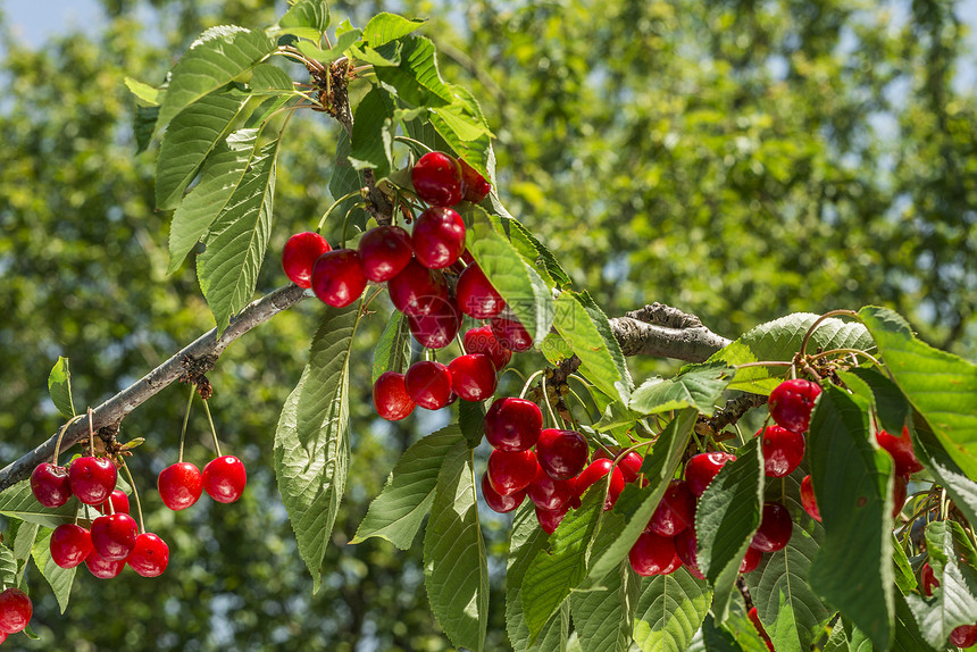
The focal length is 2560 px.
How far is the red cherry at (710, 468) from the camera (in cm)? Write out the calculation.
Edge pixels: (734, 455), (695, 496)
True size ≈ 2.6 cm
Size in pixels = √((734 - 695)² + (496 - 455)²) = 57 px
Depth = focal length · true size / size in pixels = 2560 · 2.6 / 57 = 116.8 cm
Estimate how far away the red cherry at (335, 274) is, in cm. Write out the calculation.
Edge pixels: (339, 249), (339, 308)
True size ≈ 2.7 cm
Size in pixels = 308 - 249 = 59 px
Depth = focal length · true size / size in pixels = 2560 · 2.7 / 59 = 117.2 cm
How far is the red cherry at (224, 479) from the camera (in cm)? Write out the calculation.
Edge pixels: (224, 455), (224, 503)
True size ≈ 2.5 cm
Size in pixels = 503 - 455 = 48 px
Depth = focal length · true size / size in pixels = 2560 · 2.5 / 48 = 133.3 cm
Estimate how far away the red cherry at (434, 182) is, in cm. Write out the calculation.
Edge pixels: (437, 151), (437, 206)
True size ≈ 2.5 cm
Size in pixels = 206 - 151 = 55 px
Depth = focal length · true size / size in pixels = 2560 · 2.5 / 55 = 116.4 cm
